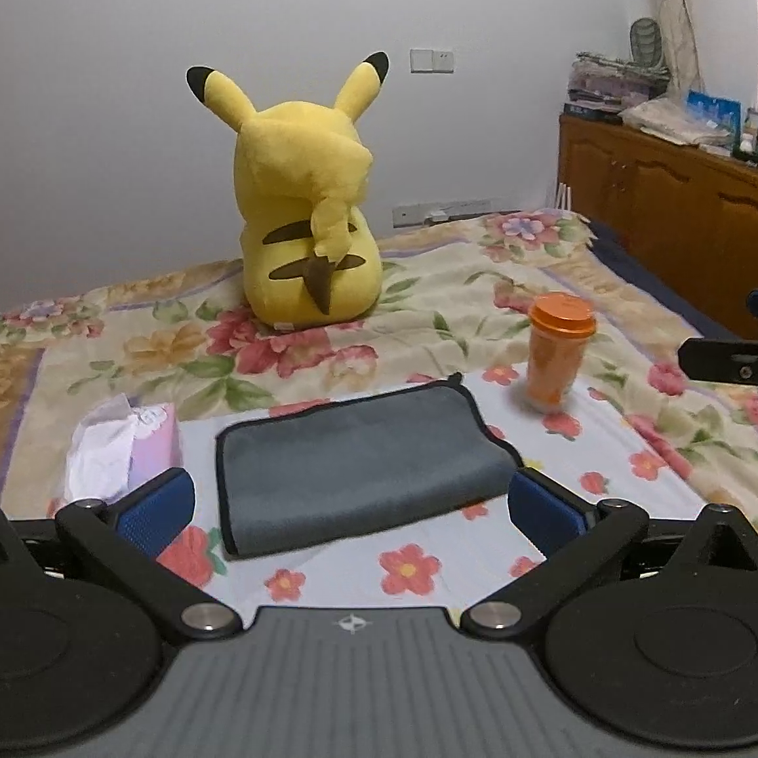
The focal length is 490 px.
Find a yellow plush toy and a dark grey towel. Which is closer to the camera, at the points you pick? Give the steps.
Yellow plush toy: pixel (301, 158), depth: about 64.8 cm
Dark grey towel: pixel (330, 472), depth: about 48.7 cm
Depths: 48.7 < 64.8
Closer to the camera: dark grey towel
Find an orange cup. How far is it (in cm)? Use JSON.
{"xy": [563, 318], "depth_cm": 49.8}
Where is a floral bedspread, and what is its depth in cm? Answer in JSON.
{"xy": [177, 339], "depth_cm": 80.0}
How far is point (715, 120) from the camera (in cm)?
122.5
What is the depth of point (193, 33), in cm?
128.6
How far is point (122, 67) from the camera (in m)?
1.270
